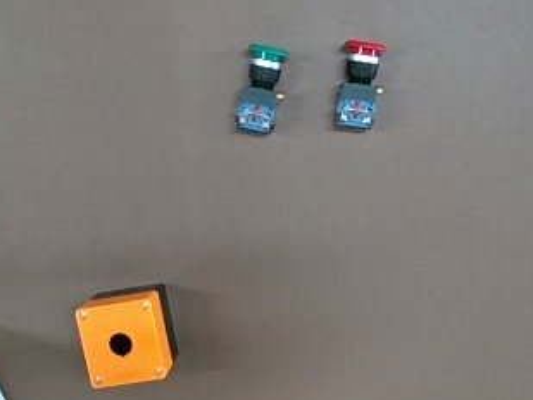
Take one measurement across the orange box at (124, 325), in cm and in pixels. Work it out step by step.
True size ≈ 8.5 cm
Opposite edges: (118, 291), (136, 381)
Apparent size = √((136 - 118)² + (381 - 291)²) = 92 px
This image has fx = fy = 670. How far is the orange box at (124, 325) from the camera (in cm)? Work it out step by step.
Distance = focal length · true size / apparent size = 670 · 8.5 / 92 = 61.9 cm
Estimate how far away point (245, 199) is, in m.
0.65
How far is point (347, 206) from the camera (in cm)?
65.1
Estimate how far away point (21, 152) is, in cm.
65.1
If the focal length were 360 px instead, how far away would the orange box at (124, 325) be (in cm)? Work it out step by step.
Distance = focal length · true size / apparent size = 360 · 8.5 / 92 = 33.3 cm
